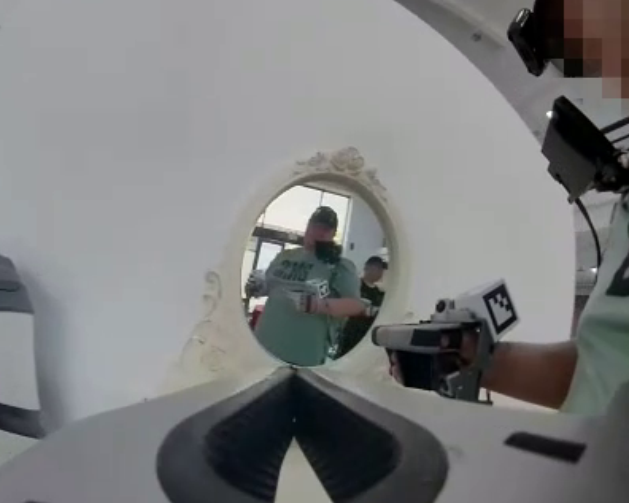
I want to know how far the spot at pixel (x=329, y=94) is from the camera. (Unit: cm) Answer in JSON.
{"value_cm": 74.0}
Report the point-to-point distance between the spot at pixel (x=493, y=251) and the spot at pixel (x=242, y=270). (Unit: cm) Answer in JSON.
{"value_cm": 96.0}
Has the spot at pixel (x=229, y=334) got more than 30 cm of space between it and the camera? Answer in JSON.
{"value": true}
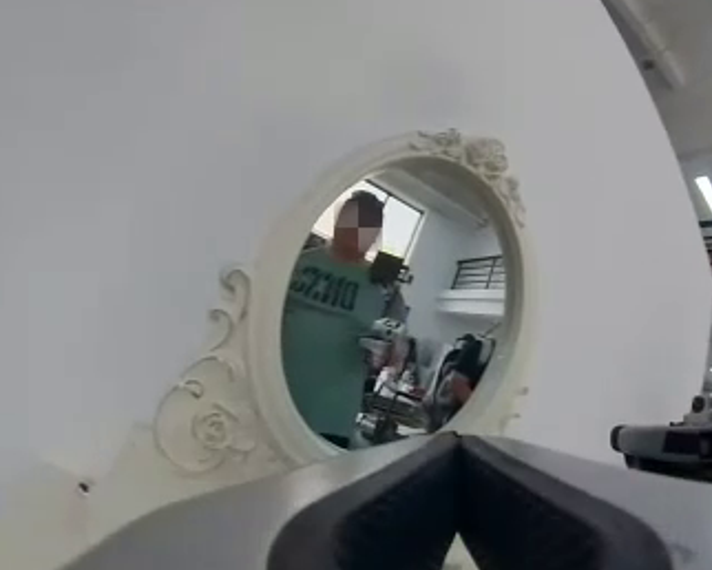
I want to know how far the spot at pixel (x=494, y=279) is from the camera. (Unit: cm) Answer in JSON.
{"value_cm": 67.0}
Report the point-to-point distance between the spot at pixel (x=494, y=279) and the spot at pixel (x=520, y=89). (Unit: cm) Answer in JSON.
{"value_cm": 47.8}
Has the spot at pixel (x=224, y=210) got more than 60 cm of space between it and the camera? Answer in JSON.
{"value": false}
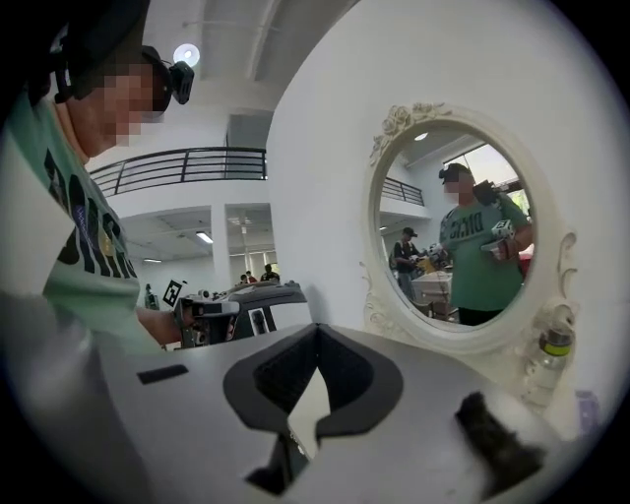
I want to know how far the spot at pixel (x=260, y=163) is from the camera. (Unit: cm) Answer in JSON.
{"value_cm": 268.3}
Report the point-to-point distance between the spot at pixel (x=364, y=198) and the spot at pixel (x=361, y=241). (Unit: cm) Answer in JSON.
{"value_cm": 16.6}
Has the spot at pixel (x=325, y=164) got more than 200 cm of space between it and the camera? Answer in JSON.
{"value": false}
